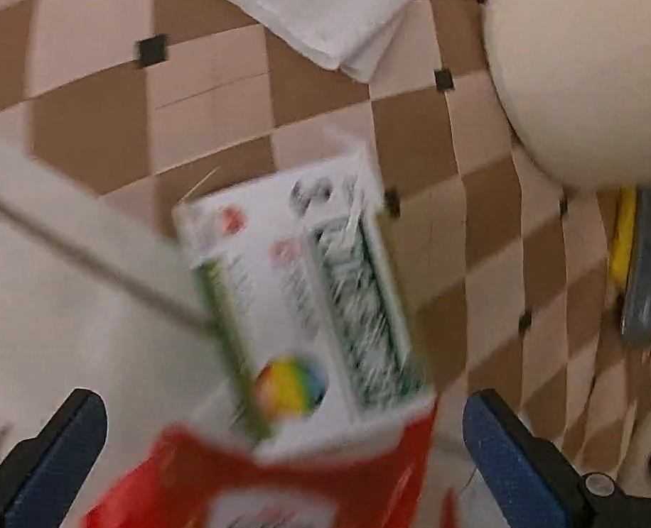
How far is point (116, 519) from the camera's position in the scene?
0.455ft

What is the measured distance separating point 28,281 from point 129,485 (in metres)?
0.09

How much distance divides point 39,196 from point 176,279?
0.197ft

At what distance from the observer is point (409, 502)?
0.651 ft

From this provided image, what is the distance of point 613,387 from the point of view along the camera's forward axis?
306 millimetres

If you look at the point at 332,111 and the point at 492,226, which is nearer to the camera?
the point at 332,111

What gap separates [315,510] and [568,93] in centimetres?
25.0

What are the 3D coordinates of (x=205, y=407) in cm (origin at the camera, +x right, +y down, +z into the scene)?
(-4.5, 5.5, 15.6)

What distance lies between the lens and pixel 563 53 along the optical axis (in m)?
0.20

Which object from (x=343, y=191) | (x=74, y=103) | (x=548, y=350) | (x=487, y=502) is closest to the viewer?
(x=74, y=103)

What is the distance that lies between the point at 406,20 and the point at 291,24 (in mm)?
67

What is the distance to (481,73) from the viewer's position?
0.23m

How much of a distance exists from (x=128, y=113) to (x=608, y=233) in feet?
1.13

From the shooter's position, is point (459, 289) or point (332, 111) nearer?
point (332, 111)

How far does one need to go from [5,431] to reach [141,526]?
2.63 inches

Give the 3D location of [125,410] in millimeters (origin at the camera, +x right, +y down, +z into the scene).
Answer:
(-72, 54, 143)

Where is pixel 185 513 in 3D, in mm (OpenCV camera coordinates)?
(-55, 102, 151)

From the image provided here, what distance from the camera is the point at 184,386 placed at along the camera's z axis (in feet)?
0.50

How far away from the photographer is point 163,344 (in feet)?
0.49

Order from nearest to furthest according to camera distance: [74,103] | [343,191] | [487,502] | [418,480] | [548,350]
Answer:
[74,103] < [343,191] < [418,480] < [487,502] < [548,350]

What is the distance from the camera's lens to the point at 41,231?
13.1cm

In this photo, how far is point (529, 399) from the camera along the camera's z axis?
9.86 inches
